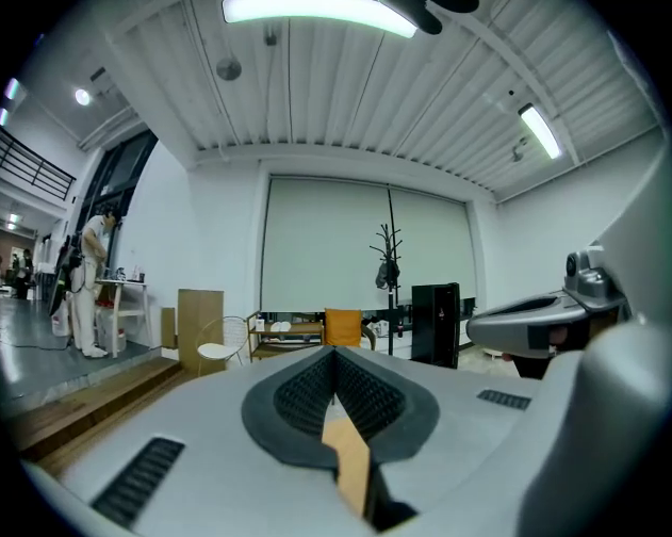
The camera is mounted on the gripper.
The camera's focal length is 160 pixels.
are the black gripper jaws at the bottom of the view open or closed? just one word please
open
Can you tell how far the orange chair at (343, 326) is from the camera (cm)? Answer in a sentence.
The distance from the camera to the orange chair at (343, 326) comes out to 156 cm.
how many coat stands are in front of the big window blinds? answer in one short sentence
there is one coat stand.
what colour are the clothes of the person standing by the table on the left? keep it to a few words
white or cream
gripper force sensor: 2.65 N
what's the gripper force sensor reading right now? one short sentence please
the gripper force sensor reads 2.65 N.
